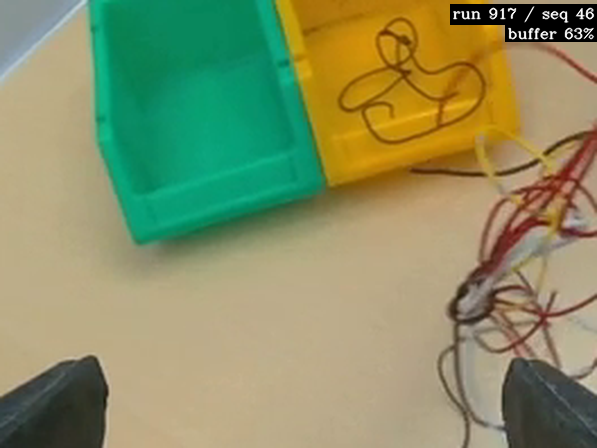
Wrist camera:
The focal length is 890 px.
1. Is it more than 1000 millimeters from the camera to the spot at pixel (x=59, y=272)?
Nope
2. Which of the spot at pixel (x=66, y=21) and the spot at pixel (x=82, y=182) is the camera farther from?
The spot at pixel (x=66, y=21)
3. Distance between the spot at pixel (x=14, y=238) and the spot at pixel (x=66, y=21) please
227 millimeters
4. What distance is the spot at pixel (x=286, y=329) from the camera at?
505 millimeters
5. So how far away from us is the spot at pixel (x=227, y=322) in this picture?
516 millimeters
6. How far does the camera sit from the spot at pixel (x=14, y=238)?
596 millimeters
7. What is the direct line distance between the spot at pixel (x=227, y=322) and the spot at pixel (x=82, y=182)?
170 millimeters
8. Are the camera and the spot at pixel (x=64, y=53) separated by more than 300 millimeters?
Yep
